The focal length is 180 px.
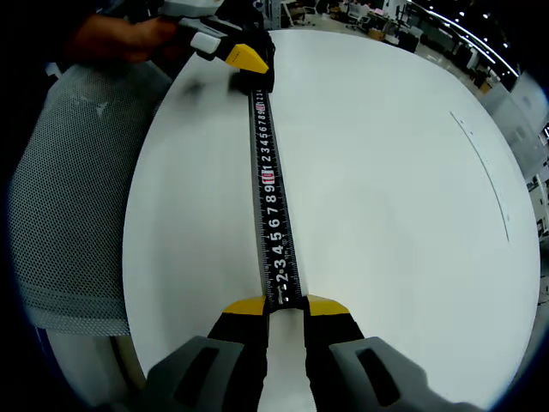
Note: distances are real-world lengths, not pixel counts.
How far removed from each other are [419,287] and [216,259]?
18.8 centimetres

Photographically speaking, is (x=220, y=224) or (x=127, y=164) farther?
(x=127, y=164)

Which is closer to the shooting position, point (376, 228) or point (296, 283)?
point (296, 283)

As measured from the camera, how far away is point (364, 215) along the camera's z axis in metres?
0.151

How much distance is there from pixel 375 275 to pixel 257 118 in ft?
0.622

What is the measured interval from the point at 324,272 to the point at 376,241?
0.054 metres

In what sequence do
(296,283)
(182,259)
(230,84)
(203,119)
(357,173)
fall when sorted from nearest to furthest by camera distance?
(296,283), (182,259), (357,173), (203,119), (230,84)

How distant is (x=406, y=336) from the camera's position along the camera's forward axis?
110mm

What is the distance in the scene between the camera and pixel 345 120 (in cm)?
19.2

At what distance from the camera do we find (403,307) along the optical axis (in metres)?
0.120

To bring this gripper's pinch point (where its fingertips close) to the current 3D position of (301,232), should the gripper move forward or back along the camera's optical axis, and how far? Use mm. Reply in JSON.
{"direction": "forward", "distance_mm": 22}

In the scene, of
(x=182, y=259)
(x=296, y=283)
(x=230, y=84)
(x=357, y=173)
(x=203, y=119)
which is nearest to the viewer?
(x=296, y=283)

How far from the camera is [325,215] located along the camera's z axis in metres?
0.152

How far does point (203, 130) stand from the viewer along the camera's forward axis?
19.1 cm

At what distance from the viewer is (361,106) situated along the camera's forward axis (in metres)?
0.204

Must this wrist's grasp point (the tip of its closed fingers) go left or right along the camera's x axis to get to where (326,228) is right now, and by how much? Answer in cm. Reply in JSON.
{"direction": "right", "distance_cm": 3.4}

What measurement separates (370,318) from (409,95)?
36.9 centimetres

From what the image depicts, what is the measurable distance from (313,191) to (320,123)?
91mm

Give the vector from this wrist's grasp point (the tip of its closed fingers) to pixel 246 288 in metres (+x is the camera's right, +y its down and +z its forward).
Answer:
(-0.031, -0.001, 0.007)

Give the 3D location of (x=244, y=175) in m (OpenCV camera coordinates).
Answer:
(-0.035, -0.034, 0.166)

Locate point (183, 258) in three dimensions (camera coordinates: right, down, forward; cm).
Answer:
(-8.6, 4.2, 14.0)

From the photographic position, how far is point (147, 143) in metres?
0.191

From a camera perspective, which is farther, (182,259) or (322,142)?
(322,142)

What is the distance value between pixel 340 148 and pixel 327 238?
97 millimetres

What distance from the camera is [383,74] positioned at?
0.825 feet

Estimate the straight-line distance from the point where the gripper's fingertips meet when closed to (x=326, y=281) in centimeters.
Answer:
3.3

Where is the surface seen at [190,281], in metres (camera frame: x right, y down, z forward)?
(-0.078, 0.059, 0.134)
